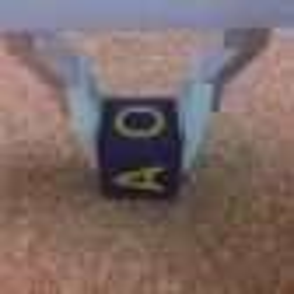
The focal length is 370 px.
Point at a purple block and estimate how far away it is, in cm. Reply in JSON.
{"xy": [141, 141], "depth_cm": 15.5}
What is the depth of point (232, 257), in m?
0.150
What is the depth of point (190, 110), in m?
0.150
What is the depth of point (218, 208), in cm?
16.5
